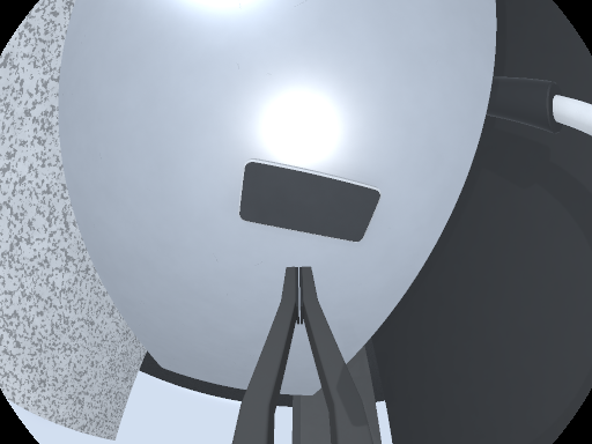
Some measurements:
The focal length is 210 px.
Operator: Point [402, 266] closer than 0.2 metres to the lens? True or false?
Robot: False.
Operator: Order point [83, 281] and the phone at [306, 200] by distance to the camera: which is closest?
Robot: phone at [306, 200]
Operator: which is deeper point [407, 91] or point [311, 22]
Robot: point [407, 91]
